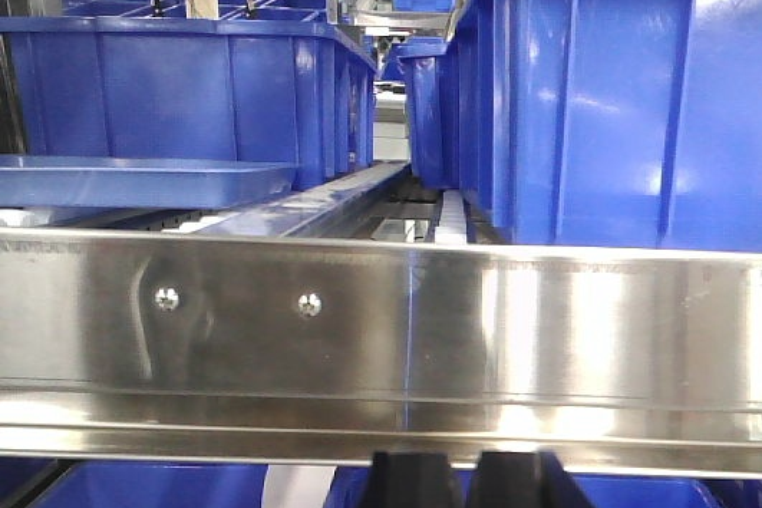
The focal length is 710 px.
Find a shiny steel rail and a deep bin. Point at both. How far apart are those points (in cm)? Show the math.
Shiny steel rail: at (151, 345), depth ≈ 29.0 cm
Deep bin: at (240, 89), depth ≈ 71.1 cm
Difference in the image plane ≈ 25.0 cm
Depth difference = 71.1 - 29.0 = 42.1 cm
Total distance = √(difference in the image plane² + depth difference²) = √(25.0² + 42.1²) = 49.0 cm
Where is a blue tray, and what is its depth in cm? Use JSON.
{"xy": [33, 180], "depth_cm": 46.6}
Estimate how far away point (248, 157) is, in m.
0.730
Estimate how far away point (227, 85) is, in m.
0.708
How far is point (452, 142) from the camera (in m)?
0.904
